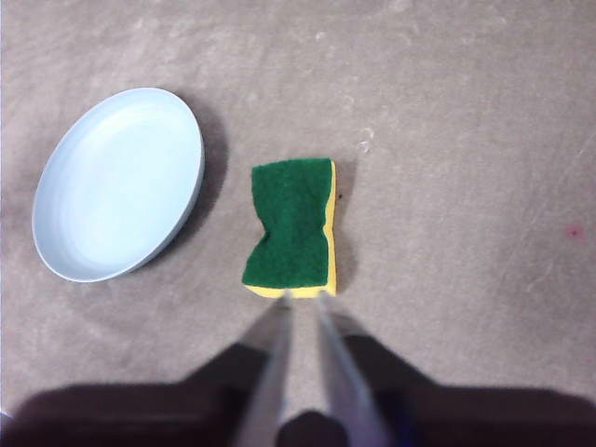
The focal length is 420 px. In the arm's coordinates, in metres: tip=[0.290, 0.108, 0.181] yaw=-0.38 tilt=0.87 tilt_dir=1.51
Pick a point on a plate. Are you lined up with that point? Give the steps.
Plate: at (118, 186)
Spot straight below the gripper: (390, 364)
Error right in the image ≈ -0.256 m
Error up in the image ≈ 0.174 m
Image right, in the arm's axes = (cos(yaw), sin(yaw)) = (cos(-0.38), sin(-0.38)) = (0.929, -0.371)
Image up, in the arm's axes = (-sin(yaw), cos(yaw)) = (0.371, 0.929)
Move = error right × image right + error up × image up = -0.256 × (0.929, -0.371) + 0.174 × (0.371, 0.929) = (-0.173, 0.257) m
New position = tip + move = (0.290, 0.108) + (-0.173, 0.257) = (0.117, 0.365) m
Length of the move = √((-0.173)² + 0.257²) = 0.310 m
Lined up (within 0.02 m)? 0.310 ≥ 0.02, so no
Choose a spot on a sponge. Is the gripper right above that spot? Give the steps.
Sponge: at (292, 258)
Spot straight below the gripper: (390, 364)
Error right in the image ≈ -0.059 m
Error up in the image ≈ 0.069 m
Image right, in the arm's axes = (cos(yaw), sin(yaw)) = (cos(-0.38), sin(-0.38)) = (0.929, -0.371)
Image up, in the arm's axes = (-sin(yaw), cos(yaw)) = (0.371, 0.929)
Move = error right × image right + error up × image up = -0.059 × (0.929, -0.371) + 0.069 × (0.371, 0.929) = (-0.029, 0.086) m
New position = tip + move = (0.290, 0.108) + (-0.029, 0.086) = (0.261, 0.194) m
Length of the move = √((-0.029)² + 0.086²) = 0.091 m
Lined up (within 0.02 m)? 0.091 ≥ 0.02, so no
